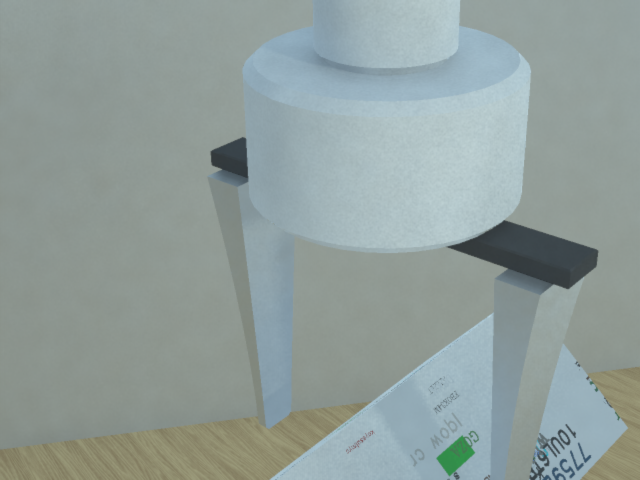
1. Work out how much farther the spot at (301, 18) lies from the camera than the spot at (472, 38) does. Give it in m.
The difference in camera distance, the spot at (301, 18) minus the spot at (472, 38), is 2.494 m.
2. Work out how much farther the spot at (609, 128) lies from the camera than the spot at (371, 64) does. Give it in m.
The difference in camera distance, the spot at (609, 128) minus the spot at (371, 64), is 2.974 m.
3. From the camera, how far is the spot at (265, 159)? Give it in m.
The range from the camera to the spot at (265, 159) is 0.291 m.
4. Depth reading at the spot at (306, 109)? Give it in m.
The distance from the camera to the spot at (306, 109) is 0.271 m.
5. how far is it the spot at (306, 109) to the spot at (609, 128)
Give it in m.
Measured in 3D, the distance from the spot at (306, 109) to the spot at (609, 128) is 3.132 m.
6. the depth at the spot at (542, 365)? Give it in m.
The camera is separated from the spot at (542, 365) by 0.305 m.
